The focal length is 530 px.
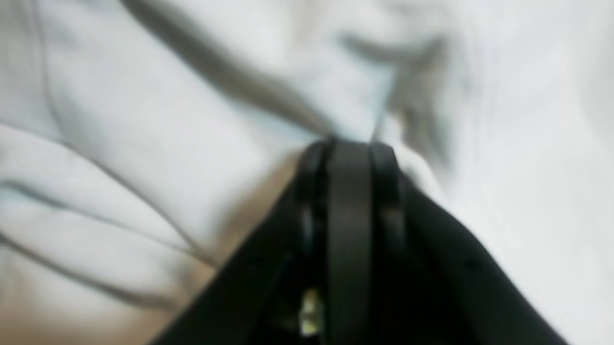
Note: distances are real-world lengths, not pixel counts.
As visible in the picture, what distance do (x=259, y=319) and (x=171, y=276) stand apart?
0.041m

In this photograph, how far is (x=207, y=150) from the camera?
0.114 metres

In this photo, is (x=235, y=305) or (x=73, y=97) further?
(x=73, y=97)

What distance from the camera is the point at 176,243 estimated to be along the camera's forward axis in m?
0.109

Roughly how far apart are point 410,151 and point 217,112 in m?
0.042

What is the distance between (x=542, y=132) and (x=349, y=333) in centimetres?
6.9

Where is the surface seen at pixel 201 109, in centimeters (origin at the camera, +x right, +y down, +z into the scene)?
(-2.2, -1.3, 11.6)

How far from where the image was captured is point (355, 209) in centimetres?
9.2

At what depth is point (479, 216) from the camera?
11.0cm

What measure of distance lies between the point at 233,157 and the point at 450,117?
1.84 inches

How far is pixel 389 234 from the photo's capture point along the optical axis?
0.090m

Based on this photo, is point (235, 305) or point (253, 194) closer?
point (235, 305)

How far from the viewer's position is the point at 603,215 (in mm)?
120

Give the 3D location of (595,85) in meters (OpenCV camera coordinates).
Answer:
(0.073, -0.022, 0.129)

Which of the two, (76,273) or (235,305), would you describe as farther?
(76,273)

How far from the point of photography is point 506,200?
0.113 metres

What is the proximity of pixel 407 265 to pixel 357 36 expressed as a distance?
0.171 ft

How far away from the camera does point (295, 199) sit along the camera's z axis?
0.097 metres

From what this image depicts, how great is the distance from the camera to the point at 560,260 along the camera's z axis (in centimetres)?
11.6

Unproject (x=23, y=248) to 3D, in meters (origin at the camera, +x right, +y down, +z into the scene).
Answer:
(-0.055, 0.016, 0.108)
